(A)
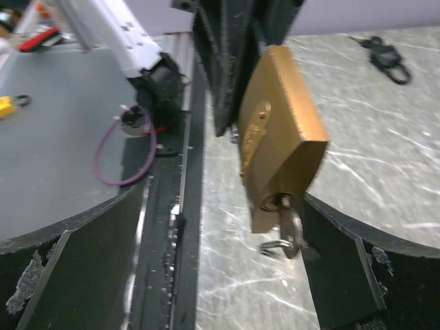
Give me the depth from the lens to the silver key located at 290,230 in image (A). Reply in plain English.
It's 10.3 centimeters away.
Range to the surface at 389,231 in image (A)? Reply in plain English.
I'd say 43.1 centimeters.
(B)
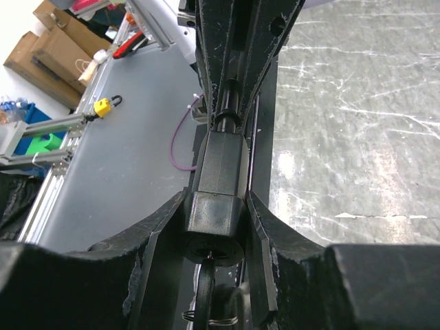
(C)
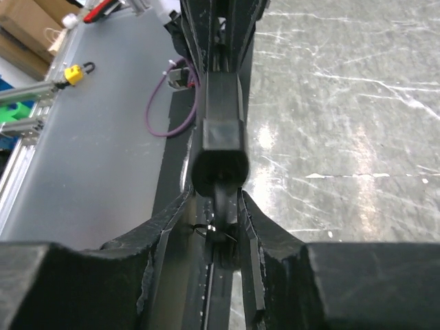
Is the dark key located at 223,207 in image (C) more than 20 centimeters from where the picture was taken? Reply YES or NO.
NO
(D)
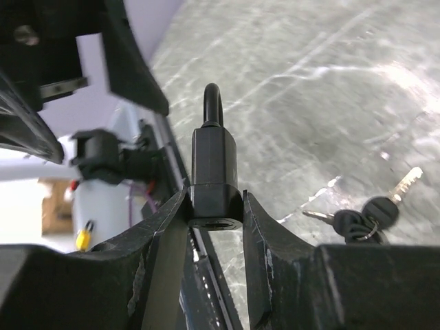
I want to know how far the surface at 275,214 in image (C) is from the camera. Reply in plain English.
It's roughly 40.2 centimeters from the lens.
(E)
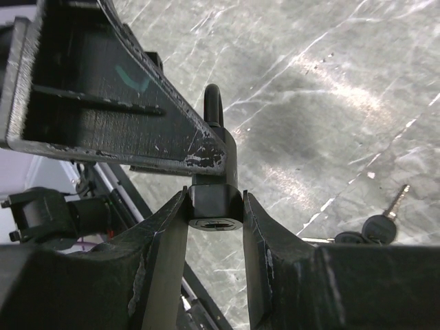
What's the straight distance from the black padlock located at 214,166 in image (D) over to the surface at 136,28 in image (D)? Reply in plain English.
It's about 59.6 centimeters.
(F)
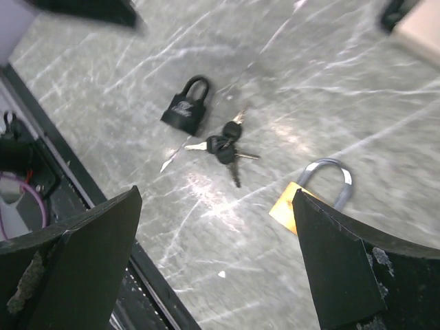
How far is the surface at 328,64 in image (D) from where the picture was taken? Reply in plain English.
It's about 30.0 centimeters away.
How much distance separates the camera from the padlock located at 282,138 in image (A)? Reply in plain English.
Roughly 8.9 centimeters from the viewpoint.
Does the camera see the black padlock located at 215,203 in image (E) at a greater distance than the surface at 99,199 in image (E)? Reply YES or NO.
NO
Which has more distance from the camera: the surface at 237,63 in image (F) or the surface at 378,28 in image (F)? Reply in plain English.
It would be the surface at 237,63 in image (F).
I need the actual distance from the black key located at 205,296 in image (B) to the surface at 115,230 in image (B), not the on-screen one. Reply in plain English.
Somewhere around 49.7 centimeters.
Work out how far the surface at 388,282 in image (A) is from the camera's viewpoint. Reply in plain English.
The depth is 6.2 centimeters.
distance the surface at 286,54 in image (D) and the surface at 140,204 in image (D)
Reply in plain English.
My estimate is 41.2 centimeters.
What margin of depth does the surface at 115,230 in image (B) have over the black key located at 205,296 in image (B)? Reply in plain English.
44.0 centimeters more distance.
